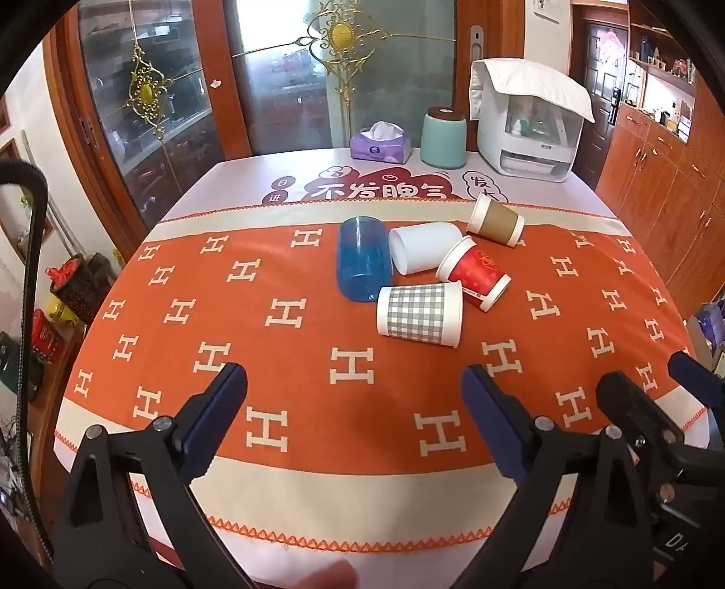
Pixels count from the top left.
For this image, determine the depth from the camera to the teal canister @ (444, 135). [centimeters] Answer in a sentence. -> The camera is separated from the teal canister @ (444, 135) by 55.2 cm.
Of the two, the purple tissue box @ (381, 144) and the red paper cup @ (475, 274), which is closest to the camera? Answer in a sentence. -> In the depth comparison of the purple tissue box @ (381, 144) and the red paper cup @ (475, 274), the closer one is the red paper cup.
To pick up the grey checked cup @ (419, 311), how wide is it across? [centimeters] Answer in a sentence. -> The breadth of the grey checked cup @ (419, 311) is about 6.0 cm.
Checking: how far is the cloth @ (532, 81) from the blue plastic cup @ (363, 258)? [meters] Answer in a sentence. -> The Euclidean distance from the cloth @ (532, 81) to the blue plastic cup @ (363, 258) measures 0.564 m.
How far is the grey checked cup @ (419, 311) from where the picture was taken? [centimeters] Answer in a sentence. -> The camera is separated from the grey checked cup @ (419, 311) by 27.5 cm.
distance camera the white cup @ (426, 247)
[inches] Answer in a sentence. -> The depth of the white cup @ (426, 247) is 13.8 in.
